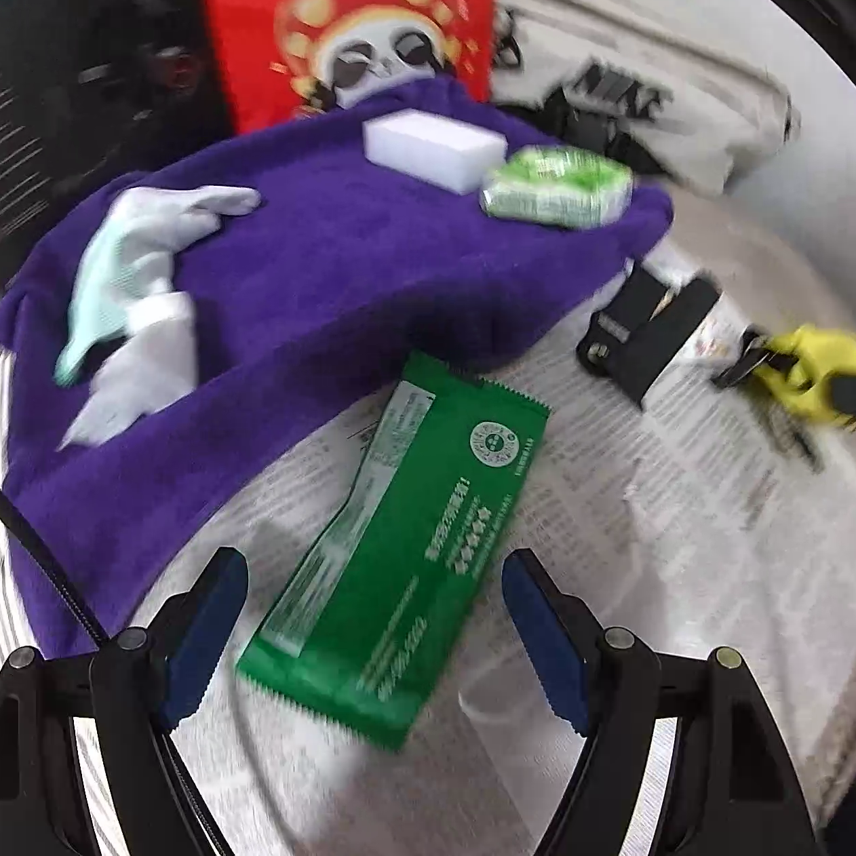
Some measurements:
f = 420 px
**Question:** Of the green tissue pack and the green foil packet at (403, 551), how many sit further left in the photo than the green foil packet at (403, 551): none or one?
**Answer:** none

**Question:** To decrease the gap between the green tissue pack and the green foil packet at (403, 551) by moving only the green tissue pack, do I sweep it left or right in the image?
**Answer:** left

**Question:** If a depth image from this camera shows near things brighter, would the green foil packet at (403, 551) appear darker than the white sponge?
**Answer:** no

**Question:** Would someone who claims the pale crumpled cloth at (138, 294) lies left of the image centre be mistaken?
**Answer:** no

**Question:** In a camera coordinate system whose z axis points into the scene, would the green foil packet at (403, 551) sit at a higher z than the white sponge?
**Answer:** no

